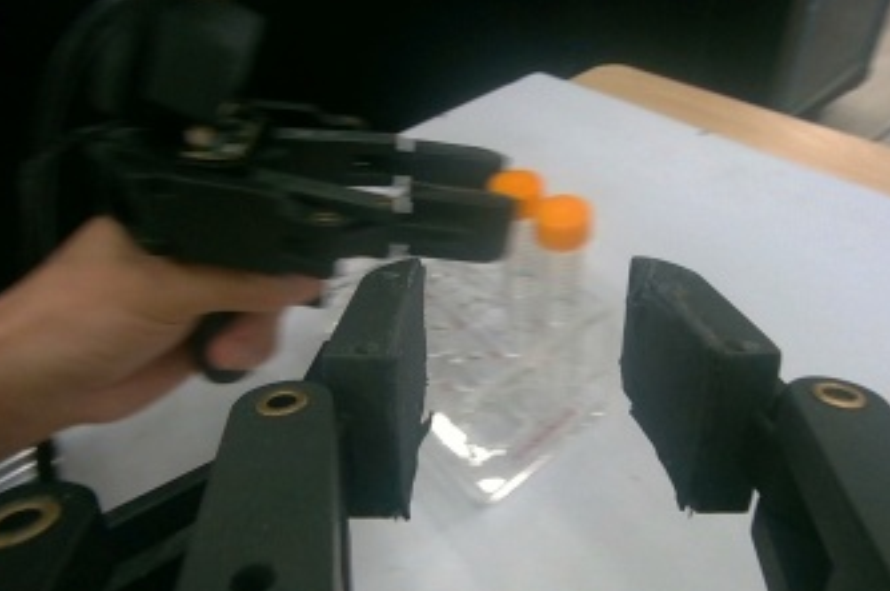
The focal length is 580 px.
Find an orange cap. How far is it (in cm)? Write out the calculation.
Location: (560, 211)
Endpoints: (536, 222), (590, 222)
Size in pixels = 590 - 536 = 54 px
True size ~ 1.9 cm
Depth = focal length * true size / size in pixels = 580 * 1.9 / 54 = 20.4 cm
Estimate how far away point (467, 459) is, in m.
0.274
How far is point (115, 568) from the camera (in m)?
0.061
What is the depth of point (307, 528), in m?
0.052
